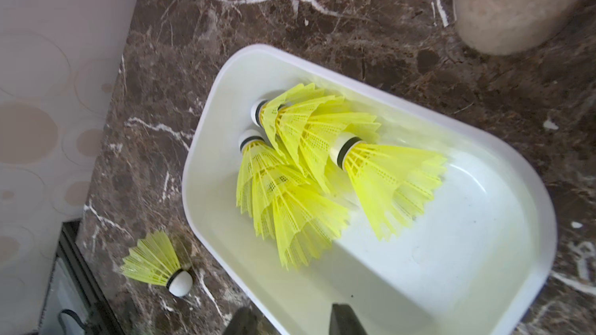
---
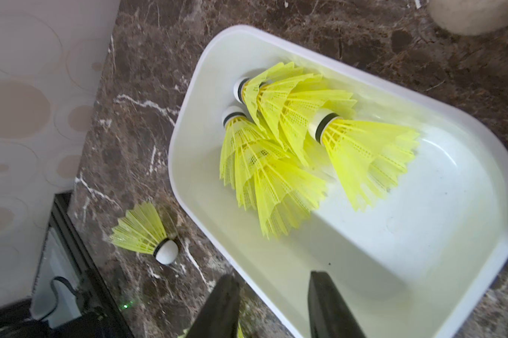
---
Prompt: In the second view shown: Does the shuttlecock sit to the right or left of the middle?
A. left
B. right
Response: A

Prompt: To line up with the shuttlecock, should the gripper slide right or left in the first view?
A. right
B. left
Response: B

